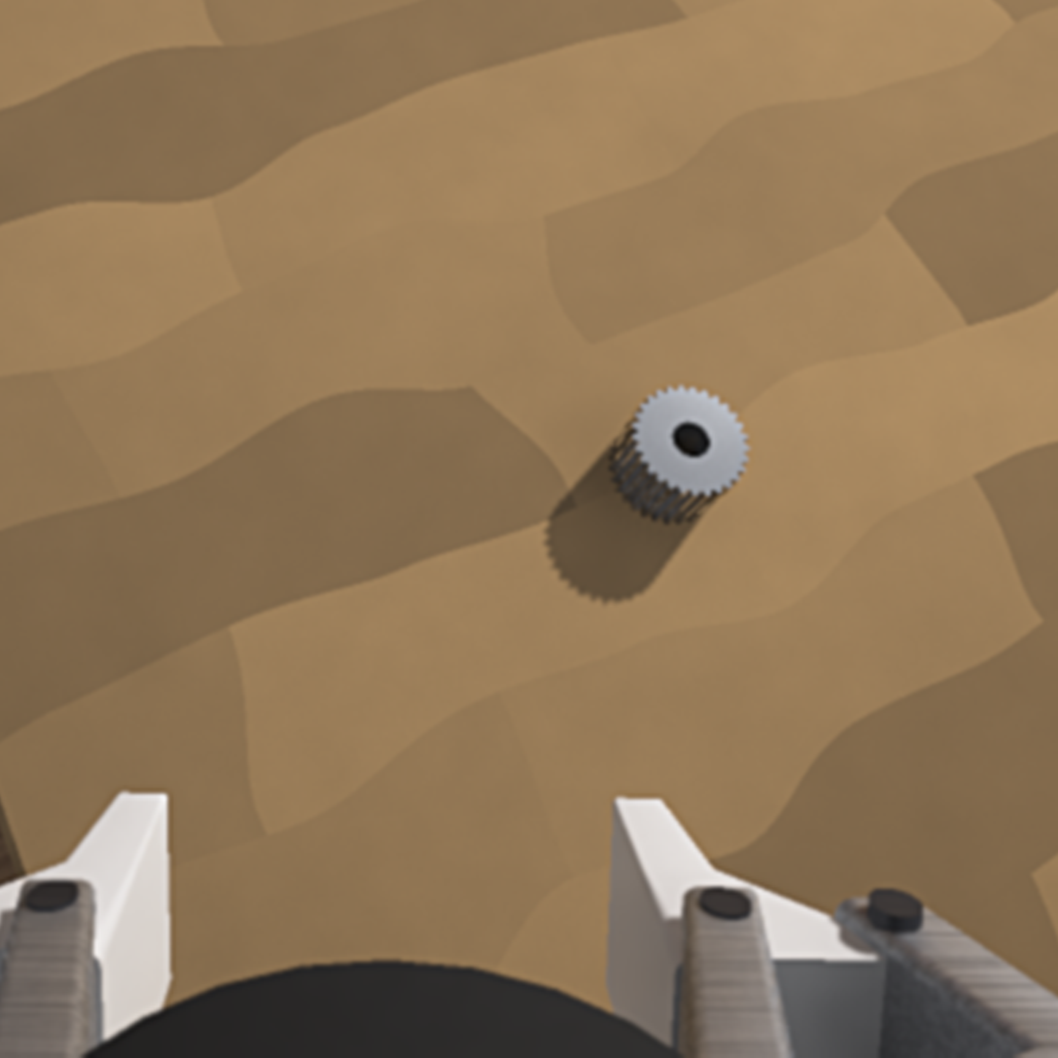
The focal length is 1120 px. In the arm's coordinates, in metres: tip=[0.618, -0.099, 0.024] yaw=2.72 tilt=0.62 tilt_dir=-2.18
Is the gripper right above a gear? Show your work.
Gear: pixel (663, 469)
Spot straight below the gripper: (313, 922)
Gap right in the picture ≈ 0.078 m
Gap up in the picture ≈ 0.099 m
Picture right, in the arm's axes = (cos(yaw), sin(yaw)) = (cos(2.72), sin(2.72)) = (-0.912, 0.409)
Picture up, in the arm's axes = (-sin(yaw), cos(yaw)) = (-0.409, -0.912)
Move = gap right × picture right + gap up × picture up = 0.078 × (-0.912, 0.409) + 0.099 × (-0.409, -0.912) = (-0.112, -0.058) m
Goal = tip + move = (0.618, -0.099) + (-0.112, -0.058) = (0.506, -0.157) m
Length of the move = √((-0.112)² + (-0.058)²) = 0.126 m
Lined up (within 0.02 m)? 0.126 ≥ 0.02, so no
